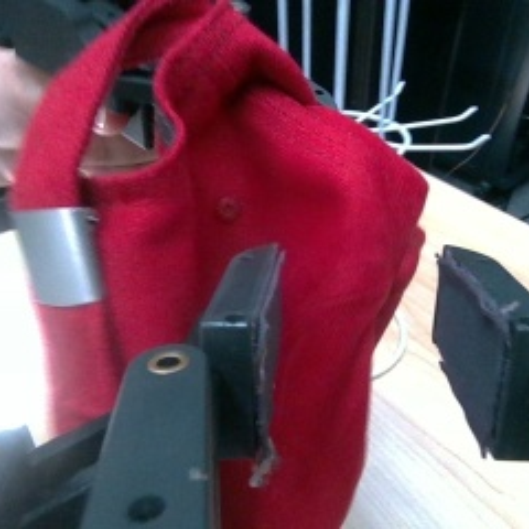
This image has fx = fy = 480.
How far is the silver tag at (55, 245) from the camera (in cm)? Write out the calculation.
Physical size ≈ 2.6 cm
Endpoints: (53, 208), (60, 307)
Size in the image = √((60 − 53)² + (307 − 208)²) = 99 px
Distance from the camera = focal length × physical size / size in the image = 480 × 2.6 / 99 = 12.6 cm
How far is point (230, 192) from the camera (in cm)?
14.6
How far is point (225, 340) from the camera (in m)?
0.07
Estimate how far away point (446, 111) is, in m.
1.65
